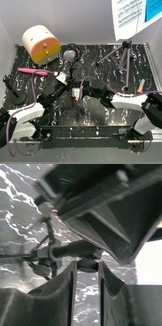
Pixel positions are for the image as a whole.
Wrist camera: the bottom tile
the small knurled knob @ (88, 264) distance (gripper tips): 14 millimetres
